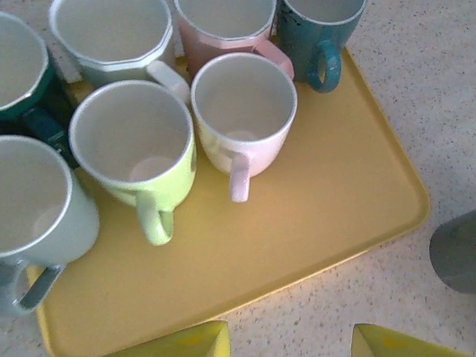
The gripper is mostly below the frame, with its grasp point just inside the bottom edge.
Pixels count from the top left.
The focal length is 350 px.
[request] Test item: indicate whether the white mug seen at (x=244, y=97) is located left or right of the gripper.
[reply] The white mug seen at (x=244, y=97) lies to the gripper's left.
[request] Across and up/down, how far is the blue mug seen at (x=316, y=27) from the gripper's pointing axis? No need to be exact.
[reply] To center the blue mug seen at (x=316, y=27) on the tool axis, the gripper moves 0.02 metres right and 0.08 metres up.
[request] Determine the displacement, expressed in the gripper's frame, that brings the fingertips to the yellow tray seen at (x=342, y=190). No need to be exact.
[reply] The TCP reaches the yellow tray seen at (x=342, y=190) after a tool-frame translation of 0.05 metres right, 0.07 metres down and 0.27 metres forward.
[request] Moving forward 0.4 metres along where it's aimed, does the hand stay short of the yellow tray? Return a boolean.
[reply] false
